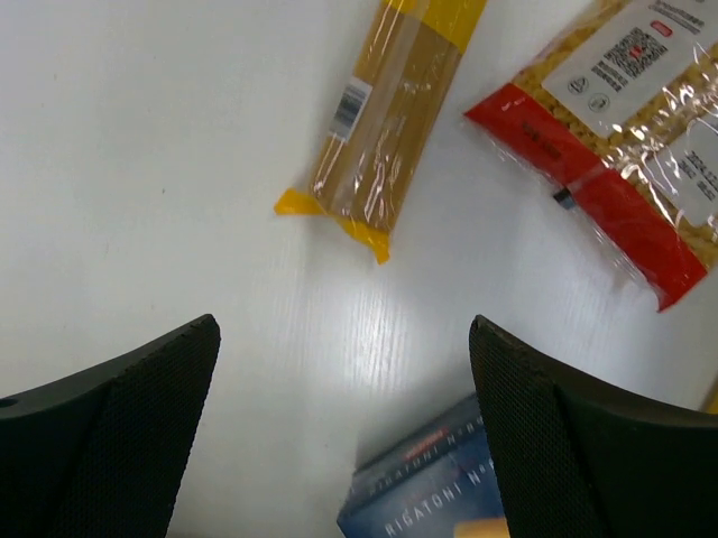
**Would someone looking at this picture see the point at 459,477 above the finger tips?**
no

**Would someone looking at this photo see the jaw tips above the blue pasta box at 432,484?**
yes

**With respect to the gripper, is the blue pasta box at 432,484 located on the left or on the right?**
right

